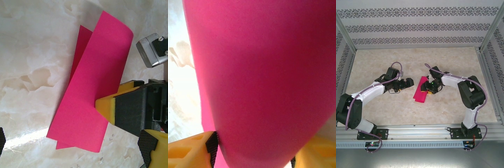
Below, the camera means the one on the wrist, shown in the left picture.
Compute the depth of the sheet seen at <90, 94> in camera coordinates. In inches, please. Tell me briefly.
8.0 inches or so.
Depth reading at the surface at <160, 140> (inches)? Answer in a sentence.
It's about 3.0 inches away.
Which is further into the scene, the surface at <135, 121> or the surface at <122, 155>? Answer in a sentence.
The surface at <122, 155> is the more distant one.
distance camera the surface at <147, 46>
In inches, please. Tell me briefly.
7.2 inches.
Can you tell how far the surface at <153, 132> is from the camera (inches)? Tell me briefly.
Estimated at 3.5 inches.
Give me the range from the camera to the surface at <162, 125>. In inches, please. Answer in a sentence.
The surface at <162, 125> sits about 6.9 inches away.
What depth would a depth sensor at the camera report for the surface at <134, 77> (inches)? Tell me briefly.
About 13.2 inches from the camera.
